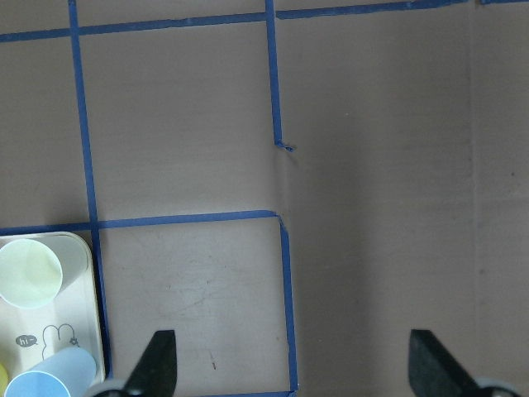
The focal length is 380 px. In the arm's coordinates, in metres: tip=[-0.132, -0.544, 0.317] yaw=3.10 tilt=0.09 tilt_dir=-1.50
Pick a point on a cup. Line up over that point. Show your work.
Cup: pixel (39, 266)
Where the gripper would land: (281, 238)
Error right in the image ≈ -0.309 m
Error up in the image ≈ -0.030 m
Image right, in the arm's axes = (cos(yaw), sin(yaw)) = (cos(3.10), sin(3.10)) = (-0.999, 0.042)
Image up, in the arm's axes = (-sin(yaw), cos(yaw)) = (-0.042, -0.999)
Move = error right × image right + error up × image up = -0.309 × (-0.999, 0.042) + (-0.030) × (-0.042, -0.999) = (0.310, 0.017) m
Target = tip + move = (-0.132, -0.544) + (0.310, 0.017) = (0.178, -0.527) m
Length of the move = √(0.310² + 0.017²) = 0.310 m
Lined up to begin with (within 0.02 m)? 0.310 ≥ 0.02, so no
